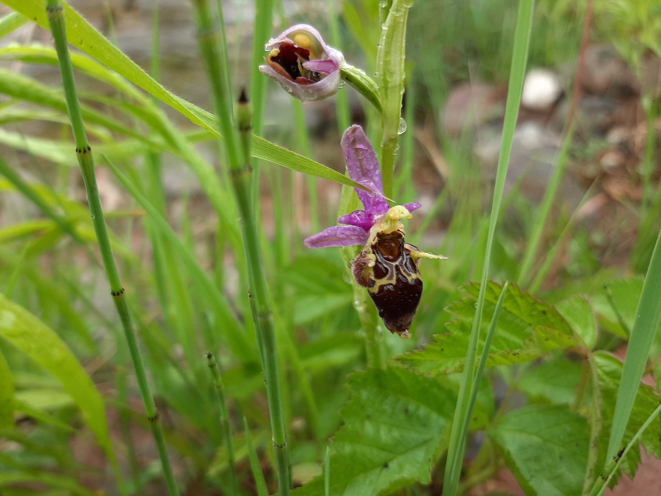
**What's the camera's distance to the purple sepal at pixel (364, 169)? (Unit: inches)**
about 3.9 inches

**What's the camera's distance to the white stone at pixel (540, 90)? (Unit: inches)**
about 15.1 inches

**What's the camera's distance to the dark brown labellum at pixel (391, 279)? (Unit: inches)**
about 3.7 inches

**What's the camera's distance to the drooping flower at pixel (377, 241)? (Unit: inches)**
about 3.9 inches

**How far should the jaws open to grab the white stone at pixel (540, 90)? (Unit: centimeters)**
about 2.5 centimeters

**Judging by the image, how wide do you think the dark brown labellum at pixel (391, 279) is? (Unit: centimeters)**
about 0.8 centimeters

